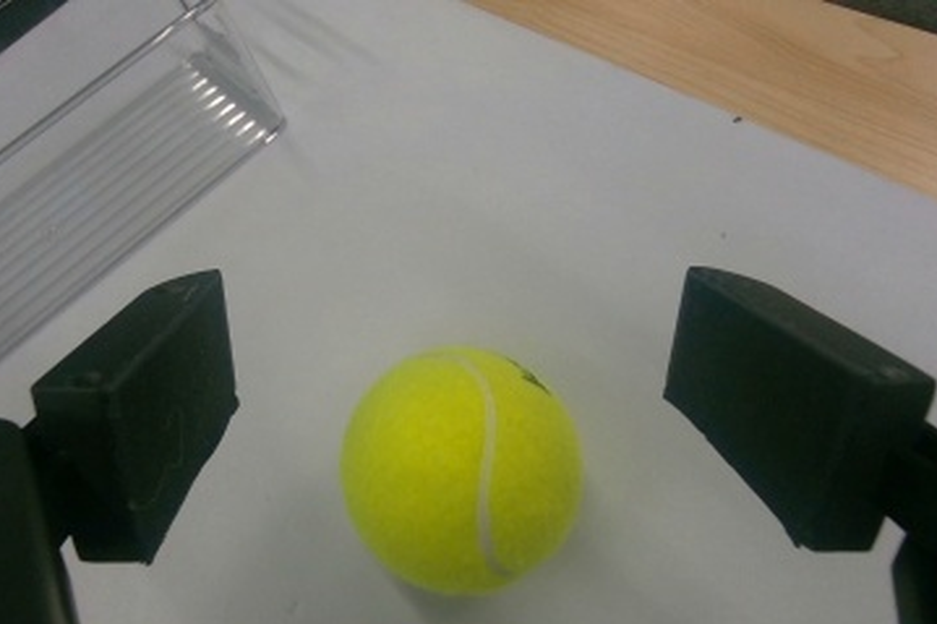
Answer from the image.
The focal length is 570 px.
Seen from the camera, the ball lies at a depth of 13.3 cm.
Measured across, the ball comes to 6.2 cm.
